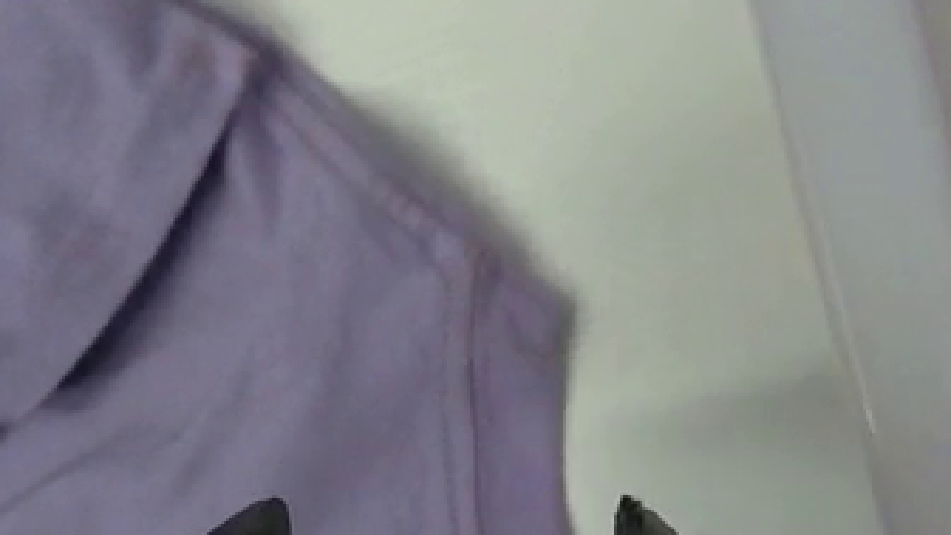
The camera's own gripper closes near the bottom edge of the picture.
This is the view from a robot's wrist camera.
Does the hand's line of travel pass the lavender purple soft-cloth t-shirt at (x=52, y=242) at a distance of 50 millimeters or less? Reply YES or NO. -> NO
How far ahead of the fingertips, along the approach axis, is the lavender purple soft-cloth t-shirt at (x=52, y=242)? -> about 100 millimeters
